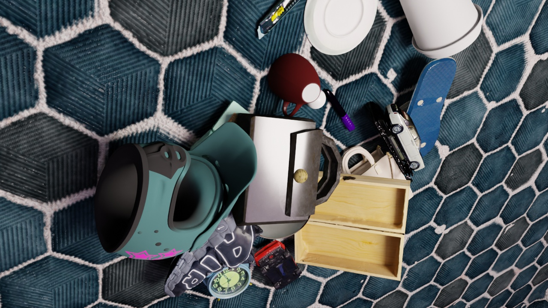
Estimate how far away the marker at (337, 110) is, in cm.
83.4
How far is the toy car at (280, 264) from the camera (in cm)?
98.8
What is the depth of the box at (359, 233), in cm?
88.5
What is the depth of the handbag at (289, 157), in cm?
71.0
